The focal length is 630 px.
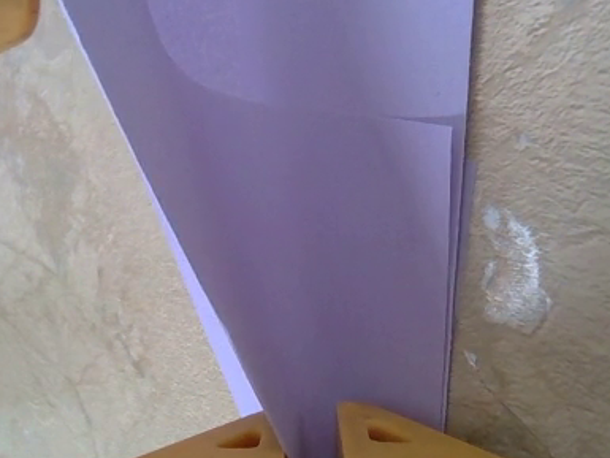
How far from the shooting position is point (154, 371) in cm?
14.6

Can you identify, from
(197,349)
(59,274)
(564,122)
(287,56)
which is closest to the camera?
(564,122)

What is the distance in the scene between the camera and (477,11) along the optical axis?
0.240 ft

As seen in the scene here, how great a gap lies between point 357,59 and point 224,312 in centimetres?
4.6

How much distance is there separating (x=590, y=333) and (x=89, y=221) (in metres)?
0.129

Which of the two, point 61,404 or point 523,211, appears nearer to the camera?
point 523,211

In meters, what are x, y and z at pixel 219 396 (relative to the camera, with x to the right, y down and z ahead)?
(-0.017, 0.034, 0.127)

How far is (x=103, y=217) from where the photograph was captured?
0.512ft

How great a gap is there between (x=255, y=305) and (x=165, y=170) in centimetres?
2.8

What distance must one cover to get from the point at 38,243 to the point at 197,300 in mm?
87

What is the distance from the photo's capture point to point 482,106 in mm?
74

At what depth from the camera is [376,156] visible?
3.22 inches

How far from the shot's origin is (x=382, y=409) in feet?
0.287

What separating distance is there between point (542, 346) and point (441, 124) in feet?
0.095

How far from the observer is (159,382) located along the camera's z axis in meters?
0.144

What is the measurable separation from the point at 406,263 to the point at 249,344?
0.030 meters

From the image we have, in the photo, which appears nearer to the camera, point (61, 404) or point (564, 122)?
point (564, 122)

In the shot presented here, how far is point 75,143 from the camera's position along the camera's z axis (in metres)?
0.163

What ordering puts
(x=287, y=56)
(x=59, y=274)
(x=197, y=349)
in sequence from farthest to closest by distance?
(x=59, y=274) → (x=197, y=349) → (x=287, y=56)

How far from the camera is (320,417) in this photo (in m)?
0.091

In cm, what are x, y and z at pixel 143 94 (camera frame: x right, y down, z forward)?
(-2.7, -2.3, 10.5)

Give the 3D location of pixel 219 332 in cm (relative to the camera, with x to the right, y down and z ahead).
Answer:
(-1.7, 2.0, 12.3)

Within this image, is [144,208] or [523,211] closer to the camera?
[523,211]
